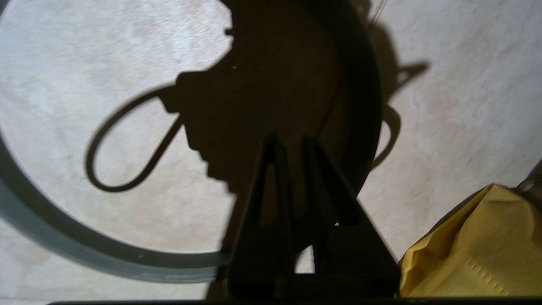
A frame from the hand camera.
Depth-wise, the yellow bag at x=474, y=250 exceeds the surface at x=53, y=207 by 37 millimeters.
Relative to the camera, the surface at x=43, y=93 sits at a depth of 159 millimeters.
Between the yellow bag at x=474, y=250 and the surface at x=68, y=142, the distance is 322 millimeters.
